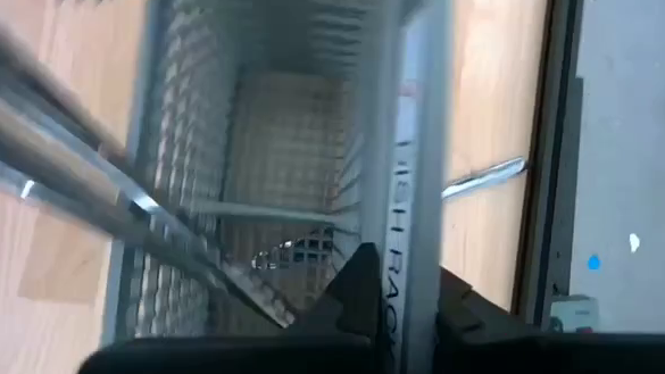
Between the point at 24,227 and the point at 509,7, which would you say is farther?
the point at 509,7

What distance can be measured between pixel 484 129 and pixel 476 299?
24.4 cm

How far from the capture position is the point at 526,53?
295mm

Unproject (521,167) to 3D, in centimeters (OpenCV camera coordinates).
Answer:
(14.8, -1.5, 28.1)

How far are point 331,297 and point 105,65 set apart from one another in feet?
0.903

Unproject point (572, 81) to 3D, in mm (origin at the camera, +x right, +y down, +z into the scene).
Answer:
(189, -83, 282)

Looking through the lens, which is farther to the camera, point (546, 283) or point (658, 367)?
point (546, 283)

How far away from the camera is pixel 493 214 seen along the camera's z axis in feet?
0.904

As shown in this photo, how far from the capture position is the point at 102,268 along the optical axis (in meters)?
0.254

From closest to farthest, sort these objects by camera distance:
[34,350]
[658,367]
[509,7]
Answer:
[658,367], [34,350], [509,7]

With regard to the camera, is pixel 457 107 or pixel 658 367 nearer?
pixel 658 367

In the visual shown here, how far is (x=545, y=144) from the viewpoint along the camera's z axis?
274 mm

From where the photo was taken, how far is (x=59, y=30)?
0.264 meters

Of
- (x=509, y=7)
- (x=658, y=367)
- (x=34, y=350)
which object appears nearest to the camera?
(x=658, y=367)

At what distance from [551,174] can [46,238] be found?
1.196ft

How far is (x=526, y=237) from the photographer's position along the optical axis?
0.273 meters

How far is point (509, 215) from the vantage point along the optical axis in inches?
10.85

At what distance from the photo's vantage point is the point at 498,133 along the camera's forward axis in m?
0.285

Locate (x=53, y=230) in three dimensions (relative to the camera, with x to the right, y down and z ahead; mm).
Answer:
(-189, 29, 253)

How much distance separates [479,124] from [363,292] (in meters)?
0.250

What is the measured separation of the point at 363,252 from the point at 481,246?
0.207m

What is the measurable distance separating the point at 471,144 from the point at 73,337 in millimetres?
314

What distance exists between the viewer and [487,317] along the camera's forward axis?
0.062m
